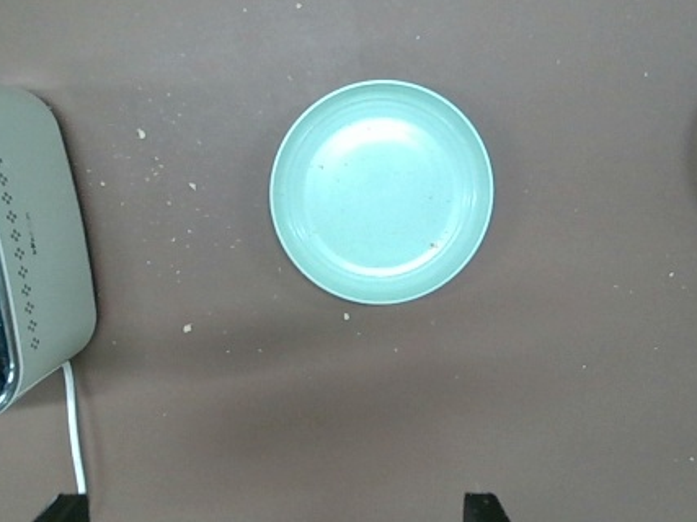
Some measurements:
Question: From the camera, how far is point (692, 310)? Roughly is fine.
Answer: About 62 centimeters

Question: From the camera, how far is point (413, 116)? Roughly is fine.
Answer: About 57 centimeters

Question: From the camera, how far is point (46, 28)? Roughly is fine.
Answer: About 55 centimeters

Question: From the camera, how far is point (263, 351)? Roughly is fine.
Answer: About 60 centimeters

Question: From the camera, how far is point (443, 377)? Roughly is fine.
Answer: About 62 centimeters

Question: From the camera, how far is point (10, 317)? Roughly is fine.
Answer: About 41 centimeters

